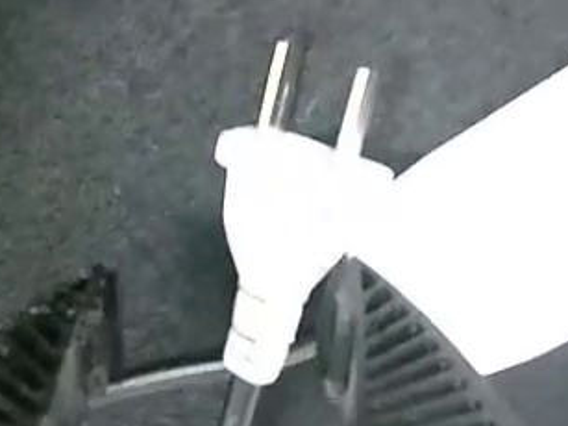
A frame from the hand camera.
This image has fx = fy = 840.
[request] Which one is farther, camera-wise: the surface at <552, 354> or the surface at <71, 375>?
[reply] The surface at <552, 354>.
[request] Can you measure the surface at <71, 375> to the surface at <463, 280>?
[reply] About 69 millimeters.
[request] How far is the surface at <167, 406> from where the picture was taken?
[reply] About 156 millimeters.
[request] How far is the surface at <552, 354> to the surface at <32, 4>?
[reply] About 106 millimeters.
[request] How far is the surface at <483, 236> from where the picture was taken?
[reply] About 142 millimeters.
